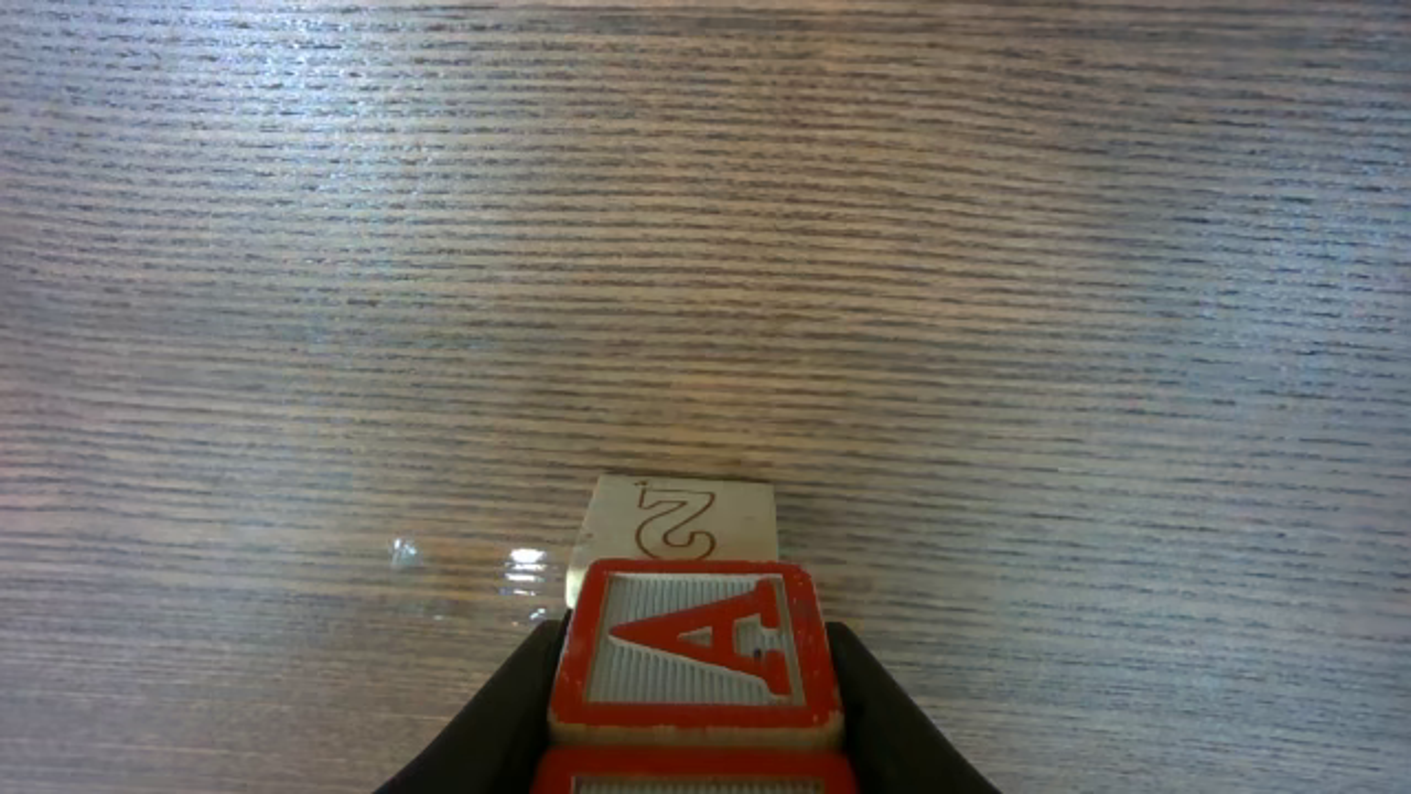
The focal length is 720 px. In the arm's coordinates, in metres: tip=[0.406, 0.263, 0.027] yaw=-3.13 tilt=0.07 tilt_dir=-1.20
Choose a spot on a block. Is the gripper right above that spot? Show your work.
Block: pixel (697, 662)
Where the gripper would land: (704, 516)
Offset right in the picture ≈ 0.000 m
Offset up in the picture ≈ 0.012 m, ignoring height (the point only appears below the landing spot because of the viewpoint)
Picture right, in the arm's axes = (cos(yaw), sin(yaw)) = (cos(-3.13), sin(-3.13)) = (-1.000, -0.012)
Picture up, in the arm's axes = (-sin(yaw), cos(yaw)) = (0.012, -1.000)
Move = offset right × picture right + offset up × picture up = 0.000 × (-1.000, -0.012) + 0.012 × (0.012, -1.000) = (0.000, -0.012) m
Goal = tip + move = (0.406, 0.263) + (0.000, -0.012) = (0.406, 0.251) m
Distance to move = √(0.000² + (-0.012)²) = 0.012 m
Lined up (within 0.02 m)? 0.012 < 0.02, so yes
